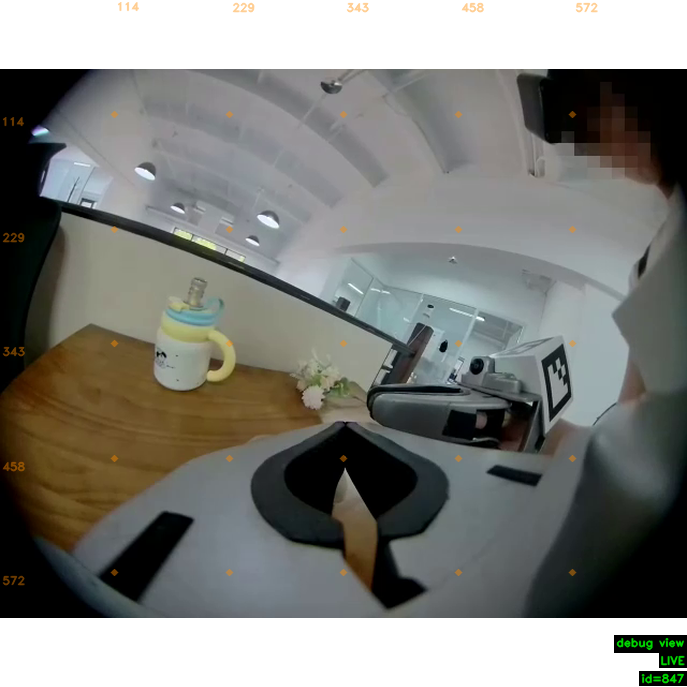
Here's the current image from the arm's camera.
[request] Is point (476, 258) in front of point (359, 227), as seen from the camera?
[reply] yes
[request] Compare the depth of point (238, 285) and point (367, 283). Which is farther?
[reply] point (367, 283)
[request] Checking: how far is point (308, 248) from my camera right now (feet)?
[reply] 12.0
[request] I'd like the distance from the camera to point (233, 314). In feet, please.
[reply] 1.3
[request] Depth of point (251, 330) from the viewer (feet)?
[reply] 1.5
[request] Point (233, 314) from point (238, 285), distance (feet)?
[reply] 0.3
